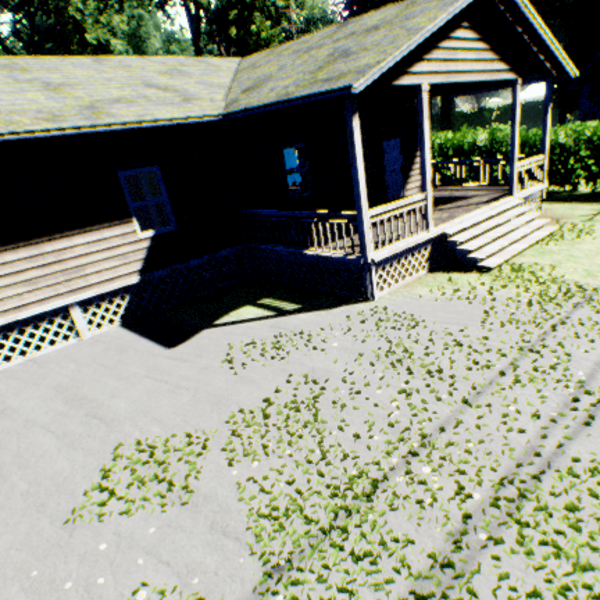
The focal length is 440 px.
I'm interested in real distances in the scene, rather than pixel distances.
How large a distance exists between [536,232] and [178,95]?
11.0 metres

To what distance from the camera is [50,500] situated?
19.2 ft

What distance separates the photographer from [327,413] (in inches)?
258

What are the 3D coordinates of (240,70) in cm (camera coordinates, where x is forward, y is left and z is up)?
(1644, 187, 768)

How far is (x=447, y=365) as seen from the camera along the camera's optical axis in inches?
283

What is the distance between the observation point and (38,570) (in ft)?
15.7

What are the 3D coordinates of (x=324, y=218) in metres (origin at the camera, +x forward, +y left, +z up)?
(16.01, -0.94, 2.76)

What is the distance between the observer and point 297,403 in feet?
22.7

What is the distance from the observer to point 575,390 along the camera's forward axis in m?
5.89

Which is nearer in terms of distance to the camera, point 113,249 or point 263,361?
point 263,361

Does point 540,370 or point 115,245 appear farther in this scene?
point 115,245

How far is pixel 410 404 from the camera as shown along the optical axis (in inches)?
248

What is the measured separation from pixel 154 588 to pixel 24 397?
608cm

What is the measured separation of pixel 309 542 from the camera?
4341 millimetres

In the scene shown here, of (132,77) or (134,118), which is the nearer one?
(134,118)

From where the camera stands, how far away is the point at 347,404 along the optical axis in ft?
21.8

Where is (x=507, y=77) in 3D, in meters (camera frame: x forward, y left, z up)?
(13.10, -6.10, 6.41)

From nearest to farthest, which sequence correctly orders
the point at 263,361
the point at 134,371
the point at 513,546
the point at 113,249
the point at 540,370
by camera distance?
1. the point at 513,546
2. the point at 540,370
3. the point at 263,361
4. the point at 134,371
5. the point at 113,249

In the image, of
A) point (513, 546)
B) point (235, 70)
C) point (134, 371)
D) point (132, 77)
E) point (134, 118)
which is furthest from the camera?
point (235, 70)

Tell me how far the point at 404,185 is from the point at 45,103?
12.6m

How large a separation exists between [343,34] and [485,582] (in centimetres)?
1367

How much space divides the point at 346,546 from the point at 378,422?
2.09m

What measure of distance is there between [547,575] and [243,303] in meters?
9.63
